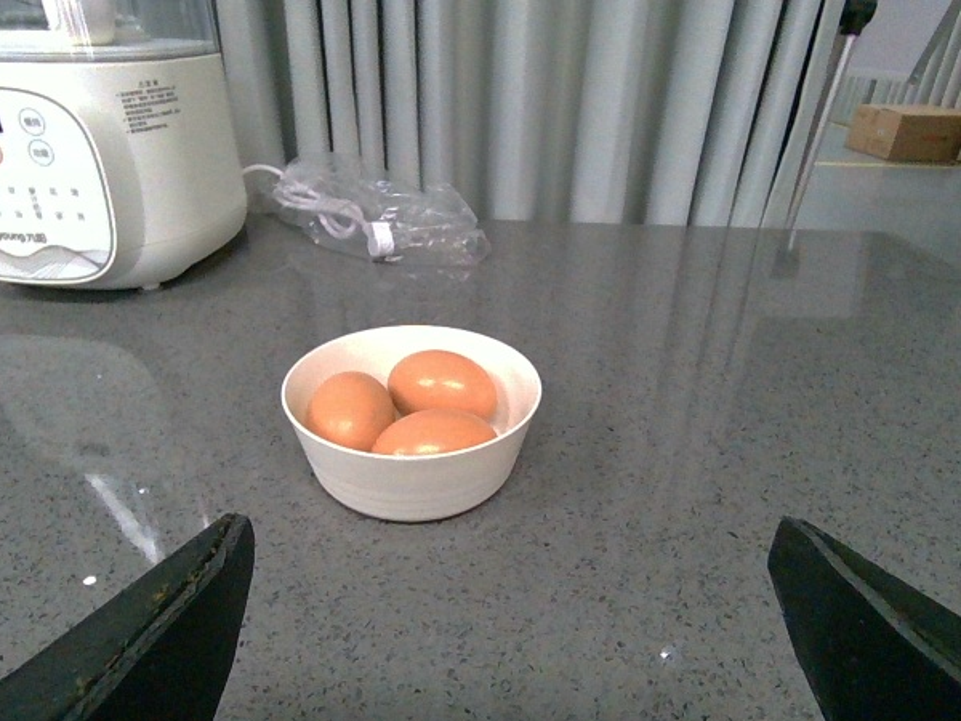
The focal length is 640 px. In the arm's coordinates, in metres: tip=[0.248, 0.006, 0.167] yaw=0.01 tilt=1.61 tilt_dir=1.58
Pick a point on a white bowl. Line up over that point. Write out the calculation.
White bowl: pixel (436, 487)
Spot straight below the gripper: below the picture
Offset right in the picture ≈ -0.016 m
Offset up in the picture ≈ 0.133 m
Picture right, in the arm's axes = (cos(yaw), sin(yaw)) = (cos(0.01), sin(0.01)) = (1.000, 0.010)
Picture up, in the arm's axes = (-sin(yaw), cos(yaw)) = (-0.010, 1.000)
Move = offset right × picture right + offset up × picture up = -0.016 × (1.000, 0.010) + 0.133 × (-0.010, 1.000) = (-0.017, 0.133) m
Goal = tip + move = (0.248, 0.006) + (-0.017, 0.133) = (0.231, 0.139) m
Distance to move = √((-0.017)² + 0.133²) = 0.134 m
Lined up already (within 0.02 m)? 0.134 ≥ 0.02, so no
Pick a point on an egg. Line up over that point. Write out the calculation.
Egg: pixel (428, 377)
Spot straight below the gripper: below the picture
Offset right in the picture ≈ -0.021 m
Offset up in the picture ≈ 0.205 m
Picture right, in the arm's axes = (cos(yaw), sin(yaw)) = (cos(0.01), sin(0.01)) = (1.000, 0.010)
Picture up, in the arm's axes = (-sin(yaw), cos(yaw)) = (-0.010, 1.000)
Move = offset right × picture right + offset up × picture up = -0.021 × (1.000, 0.010) + 0.205 × (-0.010, 1.000) = (-0.023, 0.205) m
Goal = tip + move = (0.248, 0.006) + (-0.023, 0.205) = (0.225, 0.211) m
Distance to move = √((-0.023)² + 0.205²) = 0.206 m
Lined up already (within 0.02 m)? 0.206 ≥ 0.02, so no
